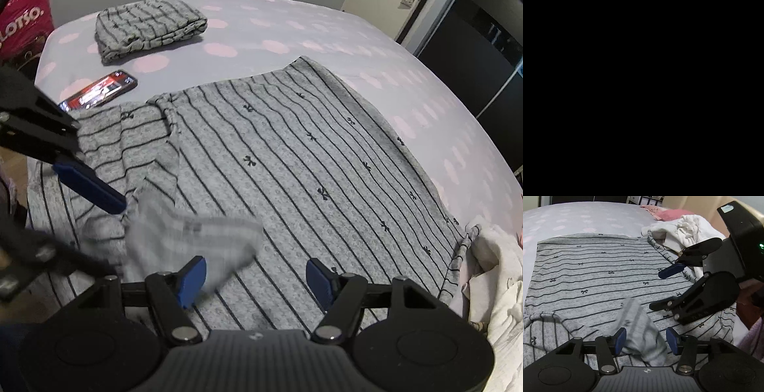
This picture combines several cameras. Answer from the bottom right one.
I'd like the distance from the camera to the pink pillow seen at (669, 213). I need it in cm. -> 91.8 centimetres
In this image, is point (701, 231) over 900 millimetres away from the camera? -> no
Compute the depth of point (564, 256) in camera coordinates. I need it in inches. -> 14.4 inches
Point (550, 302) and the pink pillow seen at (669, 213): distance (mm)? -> 1036 millimetres
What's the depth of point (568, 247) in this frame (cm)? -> 40.4 centimetres
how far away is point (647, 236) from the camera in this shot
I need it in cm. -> 62.5 centimetres
